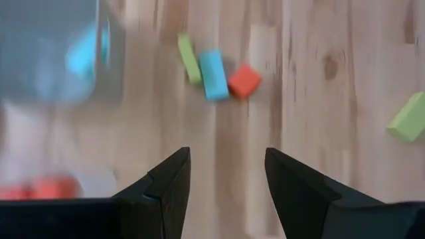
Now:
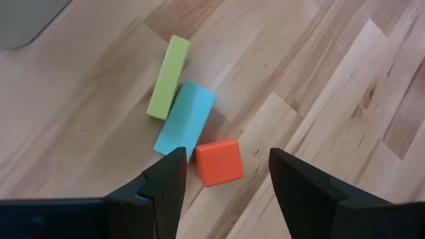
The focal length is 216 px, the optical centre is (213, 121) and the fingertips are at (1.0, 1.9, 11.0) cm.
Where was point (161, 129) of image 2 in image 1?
[204, 86]
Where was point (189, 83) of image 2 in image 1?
[202, 55]
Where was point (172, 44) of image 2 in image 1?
[180, 41]
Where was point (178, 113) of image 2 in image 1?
[206, 72]
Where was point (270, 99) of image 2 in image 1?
[253, 30]
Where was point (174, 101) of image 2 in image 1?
[201, 68]
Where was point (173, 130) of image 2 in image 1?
[210, 82]
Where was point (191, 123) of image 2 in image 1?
[216, 73]
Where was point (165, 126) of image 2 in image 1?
[205, 83]
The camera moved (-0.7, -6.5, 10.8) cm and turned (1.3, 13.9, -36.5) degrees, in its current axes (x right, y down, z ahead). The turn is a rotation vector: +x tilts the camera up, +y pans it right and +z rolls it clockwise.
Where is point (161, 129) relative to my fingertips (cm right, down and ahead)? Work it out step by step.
Same point in image 1: (204, 86)
Lens distortion: small
Corrected for the turn = (204, 86) rotated by (-1.3, -13.9, 36.5) degrees = (176, 75)
Shift in y = 75 − 129 = -54 px
Pixels from centre = 75 − 121 = -46 px
Depth = (focal length × move down − pixels from centre × move ahead) / shift = (216 × (-6.5) − (-46) × 10.8) / (-54) = (-1404 − (-496.8)) / (-54) = -907.2 / (-54) = 16.8 cm
Right of the camera = (x − centre x) × depth / focal length = (161 − 213) × 16.8 / 216 = -4.0 cm
Down from the camera = (y − centre y) × depth / focal length = (129 − 121) × 16.8 / 216 = 0.6 cm
From the fingertips = (right, down, depth) − fingertips = (-4.0, 0.6, 16.8) − (1.0, 1.9, 11.0) = (-5.0, -1.3, 5.8) cm
If I closed now, would that point be between the fingertips? no
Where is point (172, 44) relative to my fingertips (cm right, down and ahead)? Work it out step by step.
Same point in image 1: (180, 41)
Lens distortion: small
Corrected for the turn = (180, 41) rotated by (-1.3, -13.9, 36.5) degrees = (184, 23)
Shift in y = 23 − 44 = -21 px
Pixels from centre = 23 − 121 = -98 px
Depth = (focal length × move down − pixels from centre × move ahead) / shift = (216 × (-6.5) − (-98) × 10.8) / (-21) = (-1404 − (-1058.4)) / (-21) = -345.6 / (-21) = 16.5 cm
Right of the camera = (x − centre x) × depth / focal length = (172 − 213) × 16.5 / 216 = -3.1 cm
Down from the camera = (y − centre y) × depth / focal length = (44 − 121) × 16.5 / 216 = -5.9 cm
From the fingertips = (right, down, depth) − fingertips = (-3.1, -5.9, 16.5) − (1.0, 1.9, 11.0) = (-4.1, -7.8, 5.5) cm
If I closed now, would that point be between the fingertips? no
